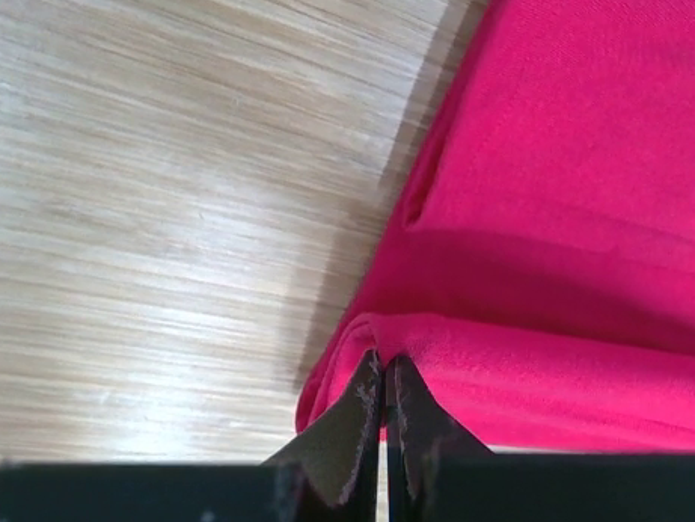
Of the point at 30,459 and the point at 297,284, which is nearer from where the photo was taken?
the point at 297,284

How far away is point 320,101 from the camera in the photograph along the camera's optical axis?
152mm

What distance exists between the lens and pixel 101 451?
21.3cm

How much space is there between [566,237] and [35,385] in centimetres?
17.4

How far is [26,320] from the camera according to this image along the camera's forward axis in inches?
6.93

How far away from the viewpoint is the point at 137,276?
0.174m

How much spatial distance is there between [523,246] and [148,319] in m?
0.118

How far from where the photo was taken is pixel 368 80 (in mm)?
151

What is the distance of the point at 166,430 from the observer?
21.2 centimetres

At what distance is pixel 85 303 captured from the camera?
0.578ft

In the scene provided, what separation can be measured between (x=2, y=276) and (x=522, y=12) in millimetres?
152

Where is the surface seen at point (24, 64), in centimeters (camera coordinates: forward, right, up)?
(13.7, -7.0, 4.3)

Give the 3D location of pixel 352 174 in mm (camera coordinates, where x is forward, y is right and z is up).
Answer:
(165, 2, 24)

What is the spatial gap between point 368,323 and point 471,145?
5.8 cm

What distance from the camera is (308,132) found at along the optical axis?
0.513 feet

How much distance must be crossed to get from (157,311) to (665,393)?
187mm

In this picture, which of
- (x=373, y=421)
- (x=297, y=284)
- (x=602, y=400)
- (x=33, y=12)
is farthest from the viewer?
(x=602, y=400)

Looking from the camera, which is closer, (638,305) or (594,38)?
(594,38)

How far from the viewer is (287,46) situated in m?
0.143

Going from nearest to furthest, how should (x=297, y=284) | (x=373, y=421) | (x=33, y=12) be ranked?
1. (x=373, y=421)
2. (x=33, y=12)
3. (x=297, y=284)

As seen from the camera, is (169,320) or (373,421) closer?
(373,421)

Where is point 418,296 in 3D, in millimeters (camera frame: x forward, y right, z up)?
(188, 23, -11)
